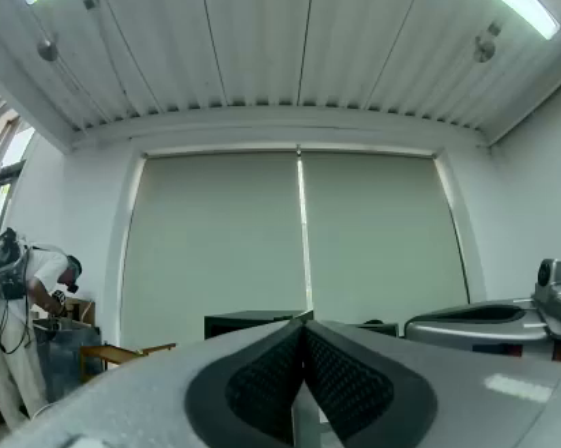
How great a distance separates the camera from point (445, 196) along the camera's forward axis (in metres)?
1.99

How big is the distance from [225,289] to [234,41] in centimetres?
200.7

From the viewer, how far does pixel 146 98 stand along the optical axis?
5.530 feet

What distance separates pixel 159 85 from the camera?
1.57 meters

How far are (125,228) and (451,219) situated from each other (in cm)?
347.9

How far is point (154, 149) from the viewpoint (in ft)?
6.49

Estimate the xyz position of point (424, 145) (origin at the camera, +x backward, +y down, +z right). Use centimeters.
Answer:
(-200.8, -94.2, 168.1)

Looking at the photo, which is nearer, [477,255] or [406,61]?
[406,61]

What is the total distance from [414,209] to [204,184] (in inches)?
86.31

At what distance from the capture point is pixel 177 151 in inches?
80.64

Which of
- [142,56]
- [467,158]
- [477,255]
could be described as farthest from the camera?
[467,158]

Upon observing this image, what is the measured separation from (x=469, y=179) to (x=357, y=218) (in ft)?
5.05

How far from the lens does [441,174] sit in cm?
205.1

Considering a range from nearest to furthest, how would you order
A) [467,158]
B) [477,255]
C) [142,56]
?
[142,56] → [477,255] → [467,158]

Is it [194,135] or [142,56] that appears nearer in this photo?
[142,56]

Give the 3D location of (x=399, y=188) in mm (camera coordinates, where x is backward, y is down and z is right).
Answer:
(-1999, -387, 1286)

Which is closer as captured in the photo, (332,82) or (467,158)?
(332,82)

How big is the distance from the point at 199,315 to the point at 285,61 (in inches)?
88.70

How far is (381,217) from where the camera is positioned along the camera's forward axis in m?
1.90

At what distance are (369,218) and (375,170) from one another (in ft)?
1.88

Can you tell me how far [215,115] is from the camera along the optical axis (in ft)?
6.22

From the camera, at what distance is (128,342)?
151.5 cm

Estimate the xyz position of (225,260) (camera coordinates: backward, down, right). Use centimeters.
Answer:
(-175.9, 32.0, -48.2)
